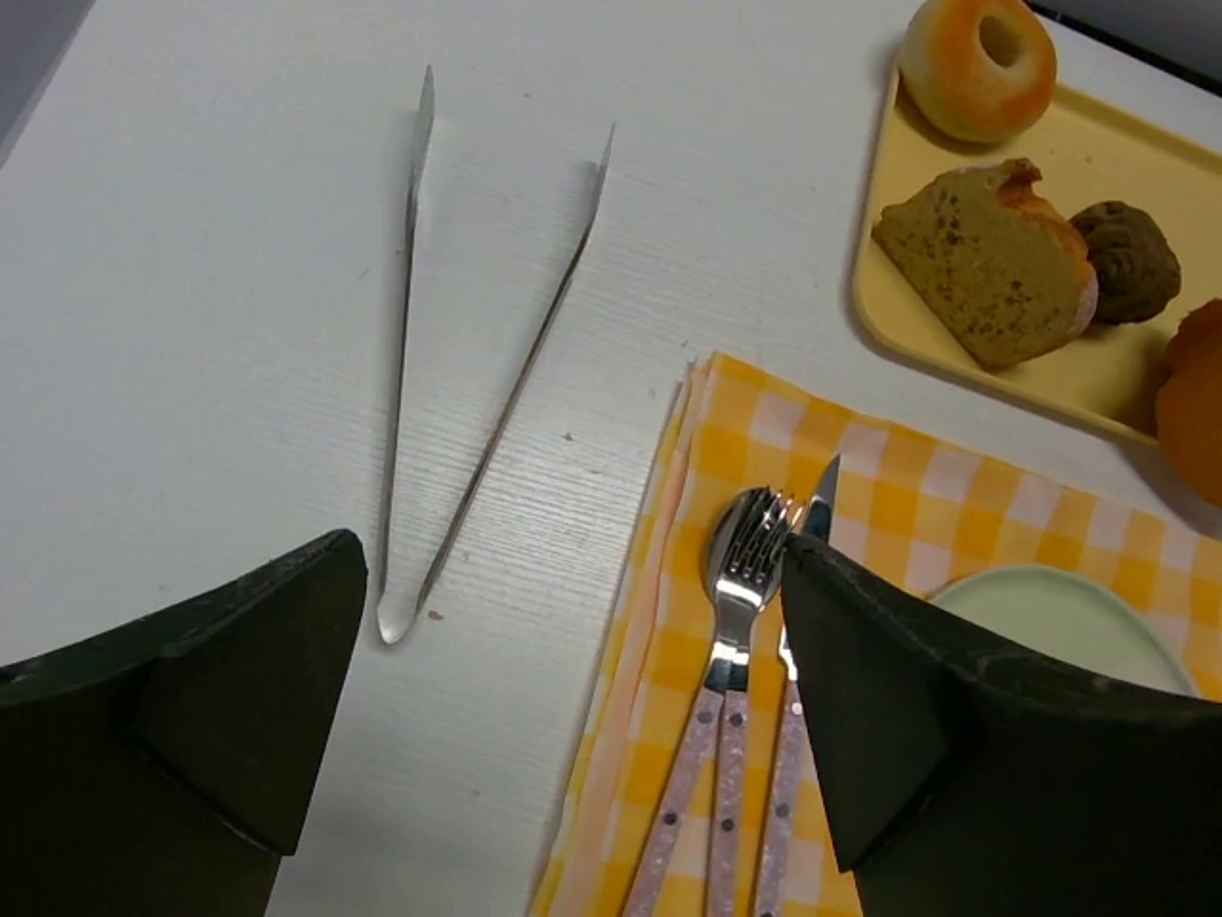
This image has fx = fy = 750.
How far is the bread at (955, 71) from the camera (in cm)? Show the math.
True size ≈ 9.0 cm
Endpoints: (900, 71), (1054, 71)
Apparent size = 1054 - 900 = 154 px
Distance = focal length × true size / apparent size = 750 × 9.0 / 154 = 43.8 cm
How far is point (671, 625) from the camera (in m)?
0.35
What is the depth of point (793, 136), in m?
0.44
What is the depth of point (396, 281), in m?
0.37
